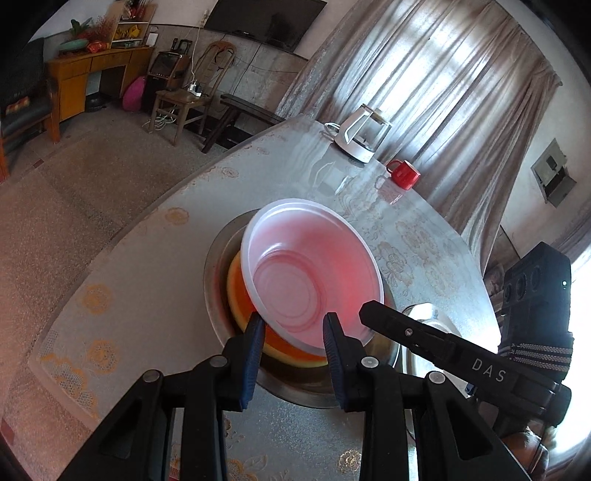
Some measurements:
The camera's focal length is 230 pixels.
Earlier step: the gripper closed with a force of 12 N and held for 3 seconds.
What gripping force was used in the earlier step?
12 N
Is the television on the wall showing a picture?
No, its screen is dark.
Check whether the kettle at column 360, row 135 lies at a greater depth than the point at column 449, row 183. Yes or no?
no
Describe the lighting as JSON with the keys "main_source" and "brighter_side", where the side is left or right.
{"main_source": "daylight through the curtained window", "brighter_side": "right"}
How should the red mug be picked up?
By its handle, keeping it upright.
